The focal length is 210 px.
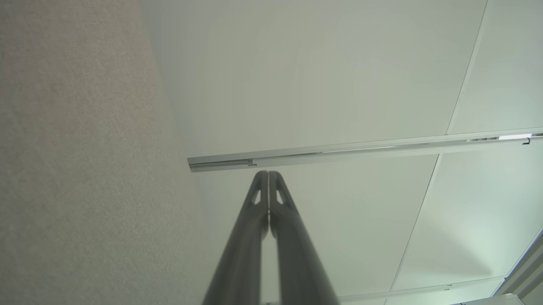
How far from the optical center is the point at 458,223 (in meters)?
0.98

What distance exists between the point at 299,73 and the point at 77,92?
22.93 inches

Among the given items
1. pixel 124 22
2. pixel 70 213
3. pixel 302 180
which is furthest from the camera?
pixel 302 180

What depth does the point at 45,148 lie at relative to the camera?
14.9 centimetres

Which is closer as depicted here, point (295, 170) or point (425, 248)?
point (295, 170)

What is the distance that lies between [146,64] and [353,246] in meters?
1.09

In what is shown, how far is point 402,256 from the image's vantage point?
1.08 metres

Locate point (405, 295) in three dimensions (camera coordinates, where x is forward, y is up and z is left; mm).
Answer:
(1217, -811, -810)

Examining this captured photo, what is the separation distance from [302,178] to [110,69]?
705 millimetres

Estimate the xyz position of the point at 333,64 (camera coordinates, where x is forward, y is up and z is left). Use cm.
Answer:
(64.5, 31.0, -19.3)

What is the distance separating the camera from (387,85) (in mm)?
685

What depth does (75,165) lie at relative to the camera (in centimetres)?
17.4

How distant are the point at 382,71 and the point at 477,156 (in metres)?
0.58

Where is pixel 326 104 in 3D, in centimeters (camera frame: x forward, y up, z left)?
(70.3, 19.7, -18.4)

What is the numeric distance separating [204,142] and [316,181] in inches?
18.14

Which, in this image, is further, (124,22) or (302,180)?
(302,180)

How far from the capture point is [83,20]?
7.75 inches

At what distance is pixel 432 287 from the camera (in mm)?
1198

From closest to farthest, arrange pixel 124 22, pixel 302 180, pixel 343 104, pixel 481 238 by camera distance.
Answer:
pixel 124 22 → pixel 343 104 → pixel 302 180 → pixel 481 238

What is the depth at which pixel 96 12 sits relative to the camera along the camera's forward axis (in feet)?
0.71

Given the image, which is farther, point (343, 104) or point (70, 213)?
point (343, 104)

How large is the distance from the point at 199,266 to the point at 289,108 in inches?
20.92

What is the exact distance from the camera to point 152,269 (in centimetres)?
26.5
